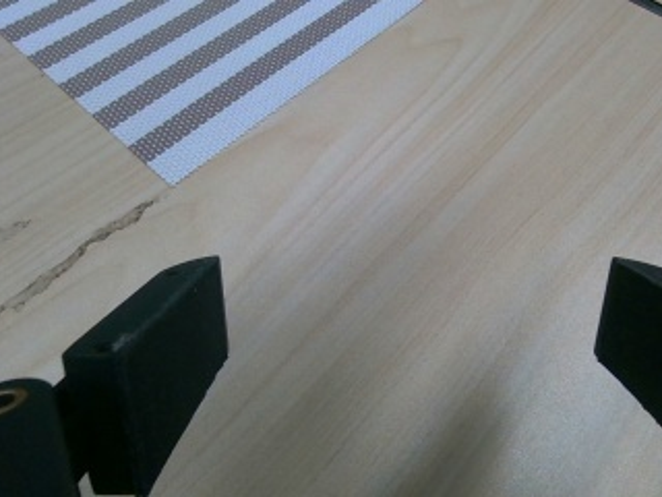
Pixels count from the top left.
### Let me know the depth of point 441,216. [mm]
About 154 mm.

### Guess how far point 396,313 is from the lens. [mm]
About 139 mm.

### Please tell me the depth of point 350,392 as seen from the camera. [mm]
About 129 mm.

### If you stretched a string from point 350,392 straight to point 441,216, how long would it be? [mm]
About 67 mm.

